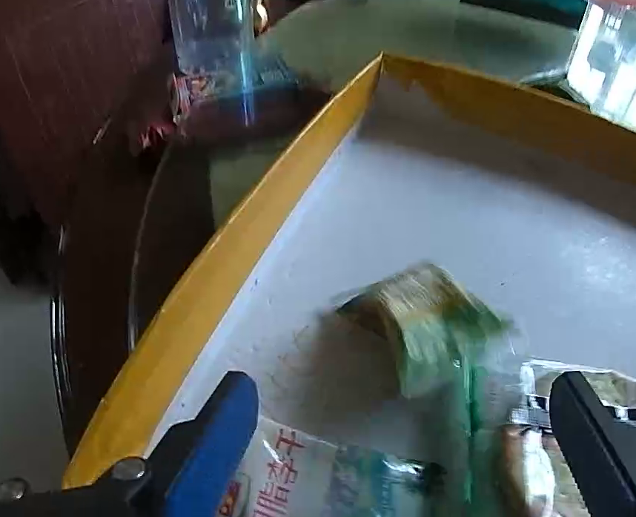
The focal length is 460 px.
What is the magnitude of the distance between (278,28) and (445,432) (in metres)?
0.38

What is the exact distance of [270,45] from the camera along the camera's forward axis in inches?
14.74

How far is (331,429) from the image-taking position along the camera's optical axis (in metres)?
0.15

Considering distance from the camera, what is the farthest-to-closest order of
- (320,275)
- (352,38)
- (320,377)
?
(352,38) → (320,275) → (320,377)

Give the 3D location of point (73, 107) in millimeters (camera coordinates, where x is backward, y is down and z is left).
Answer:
(-960, -357, 614)

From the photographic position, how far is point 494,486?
0.12 m

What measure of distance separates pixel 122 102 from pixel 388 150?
0.27 meters

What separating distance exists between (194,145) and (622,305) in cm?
26.8

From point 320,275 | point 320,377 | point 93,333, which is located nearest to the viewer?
point 320,377

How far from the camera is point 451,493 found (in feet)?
0.43

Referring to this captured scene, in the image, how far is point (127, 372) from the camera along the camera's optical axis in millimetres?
126

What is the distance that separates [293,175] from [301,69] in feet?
0.61

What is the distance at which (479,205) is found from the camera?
0.22 metres

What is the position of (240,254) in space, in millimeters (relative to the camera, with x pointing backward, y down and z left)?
(-176, -2, 30)

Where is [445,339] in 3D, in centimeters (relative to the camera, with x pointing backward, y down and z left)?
(-14.2, 2.6, -4.1)

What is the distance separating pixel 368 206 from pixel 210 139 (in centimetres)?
13.7

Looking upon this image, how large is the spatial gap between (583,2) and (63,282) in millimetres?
534

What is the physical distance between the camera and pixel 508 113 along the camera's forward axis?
236 millimetres

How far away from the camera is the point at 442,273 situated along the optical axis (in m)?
0.16

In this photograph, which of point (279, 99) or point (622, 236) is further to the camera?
point (279, 99)

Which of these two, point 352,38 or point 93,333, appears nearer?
point 93,333

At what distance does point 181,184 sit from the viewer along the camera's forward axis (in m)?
0.26

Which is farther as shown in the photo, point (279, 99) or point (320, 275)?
point (279, 99)
